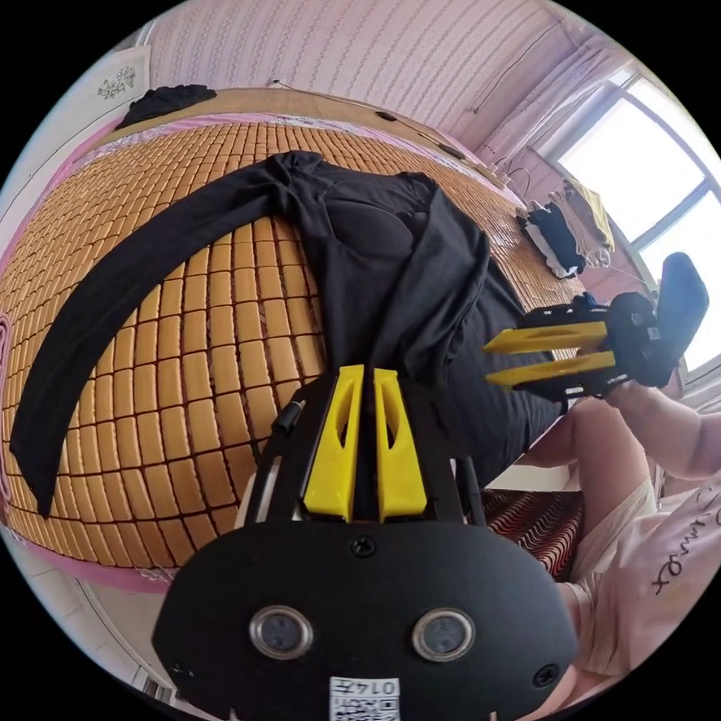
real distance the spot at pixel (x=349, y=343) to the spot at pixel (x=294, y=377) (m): 0.060
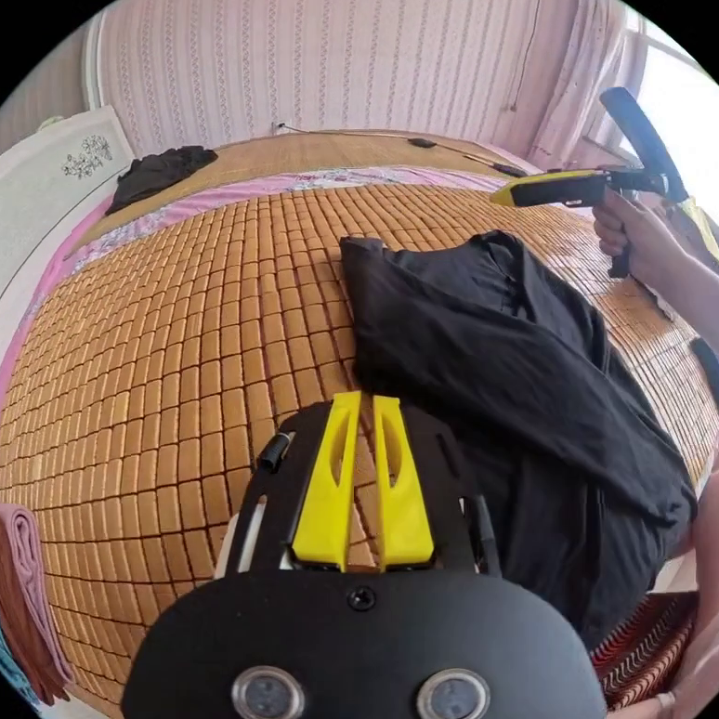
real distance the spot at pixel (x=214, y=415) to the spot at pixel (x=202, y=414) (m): 0.012
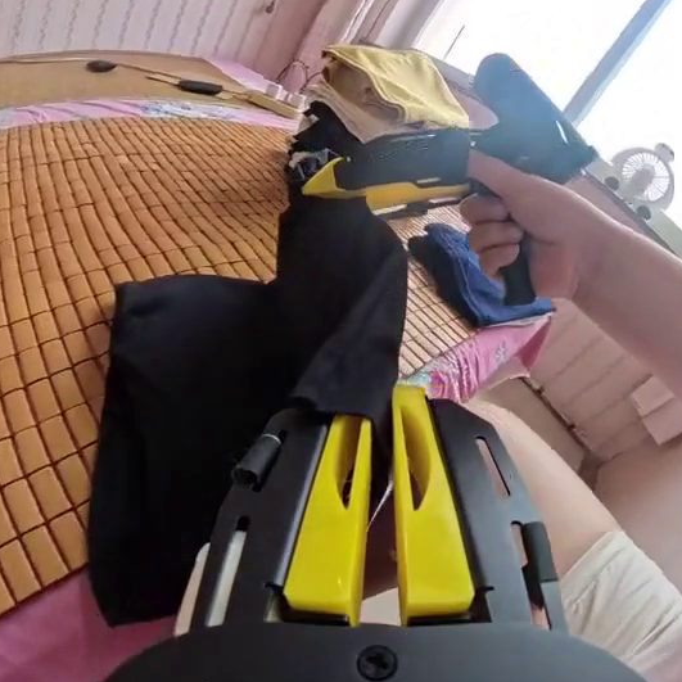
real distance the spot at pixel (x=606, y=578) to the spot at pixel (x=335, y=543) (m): 0.321
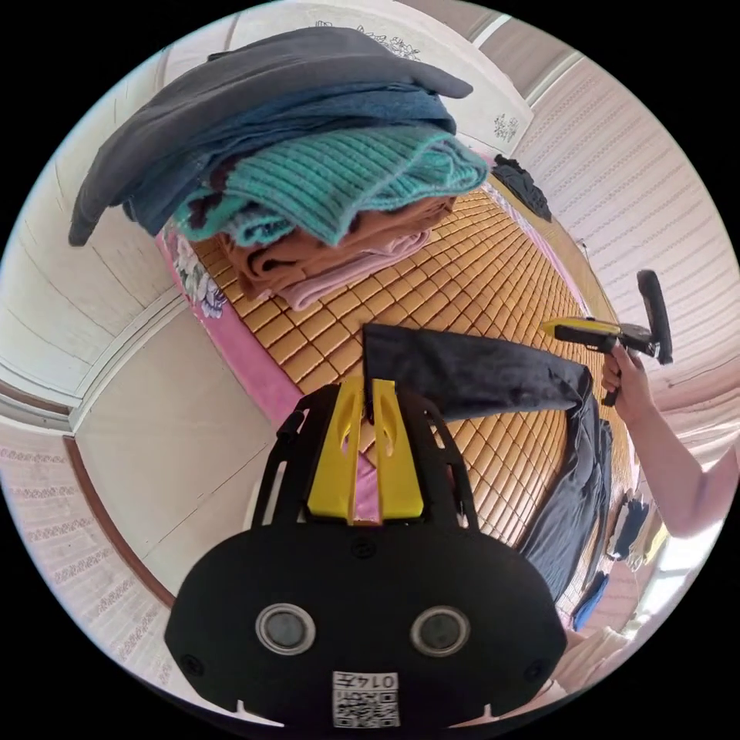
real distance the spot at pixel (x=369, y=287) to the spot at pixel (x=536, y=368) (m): 0.301
